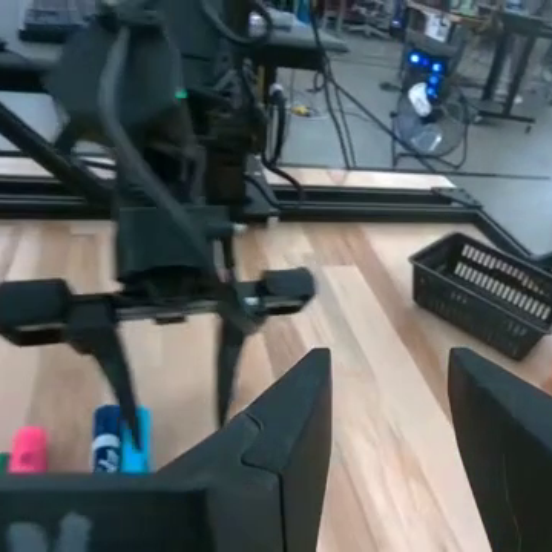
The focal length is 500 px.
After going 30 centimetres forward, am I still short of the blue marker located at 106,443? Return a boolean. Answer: false
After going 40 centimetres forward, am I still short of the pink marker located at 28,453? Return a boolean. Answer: false
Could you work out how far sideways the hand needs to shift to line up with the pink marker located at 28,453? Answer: left: 20.3 centimetres
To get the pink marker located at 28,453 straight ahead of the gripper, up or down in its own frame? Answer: down
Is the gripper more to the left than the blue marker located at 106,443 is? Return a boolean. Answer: false
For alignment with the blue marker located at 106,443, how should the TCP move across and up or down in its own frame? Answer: left: 16.1 centimetres; down: 15.4 centimetres
